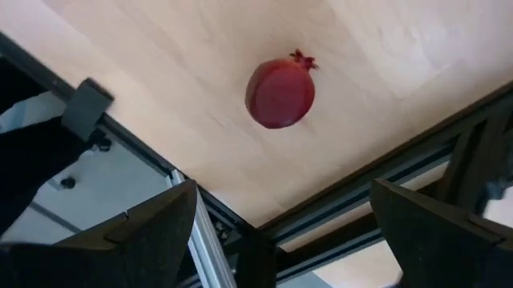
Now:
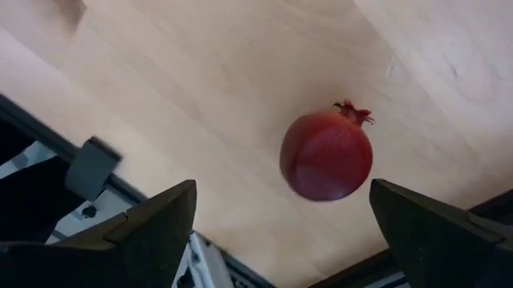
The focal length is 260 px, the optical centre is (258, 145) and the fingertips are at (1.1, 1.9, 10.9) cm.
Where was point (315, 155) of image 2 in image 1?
[270, 89]
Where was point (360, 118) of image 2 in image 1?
[307, 64]
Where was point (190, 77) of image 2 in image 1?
[177, 28]
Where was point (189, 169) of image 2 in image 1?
[173, 111]
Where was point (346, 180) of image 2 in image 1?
[293, 110]
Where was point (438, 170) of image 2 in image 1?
[370, 115]
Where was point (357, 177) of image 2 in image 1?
[302, 108]
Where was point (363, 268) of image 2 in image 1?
[314, 199]
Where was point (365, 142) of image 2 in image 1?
[310, 81]
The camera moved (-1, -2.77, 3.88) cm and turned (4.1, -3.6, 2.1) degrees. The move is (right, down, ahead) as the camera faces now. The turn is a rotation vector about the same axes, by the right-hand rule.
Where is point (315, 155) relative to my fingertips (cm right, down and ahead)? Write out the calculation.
Same point in image 1: (270, 89)
Lens distortion: small
Corrected for the turn = (270, 89) rotated by (-4.1, 3.6, -2.1) degrees = (284, 107)
Shift in y = 107 − 155 = -48 px
Pixels from centre = 107 − 145 = -38 px
Depth = (focal length × move down − pixels from centre × move ahead) / shift = (260 × (-2.77) − (-38) × 3.88) / (-48) = (-720.2 − (-147.44)) / (-48) = -572.76 / (-48) = 11.9 cm
Right of the camera = (x − centre x) × depth / focal length = (315 − 258) × 11.9 / 260 = 2.6 cm
Down from the camera = (y − centre y) × depth / focal length = (155 − 145) × 11.9 / 260 = 0.5 cm
From the fingertips = (right, down, depth) − fingertips = (2.6, 0.5, 11.9) − (1.1, 1.9, 10.9) = (1.5, -1.4, 1.0) cm
Between the fingers? maybe
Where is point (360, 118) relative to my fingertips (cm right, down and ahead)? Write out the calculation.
Same point in image 1: (307, 64)
Lens distortion: small
Corrected for the turn = (307, 64) rotated by (-4.1, 3.6, -2.1) degrees = (320, 81)
Shift in x = 320 − 360 = -40 px
Pixels from centre = 320 − 258 = 62 px
Depth = (focal length × move right − pixels from centre × move ahead) / shift = (260 × (-1) − 62 × 3.88) / (-40) = (-260 − 240.56) / (-40) = -500.56 / (-40) = 12.5 cm
Right of the camera = (x − centre x) × depth / focal length = (360 − 258) × 12.5 / 260 = 4.9 cm
Down from the camera = (y − centre y) × depth / focal length = (118 − 145) × 12.5 / 260 = -1.3 cm
From the fingertips = (right, down, depth) − fingertips = (4.9, -1.3, 12.5) − (1.1, 1.9, 10.9) = (3.8, -3.2, 1.6) cm
Between the fingers? no
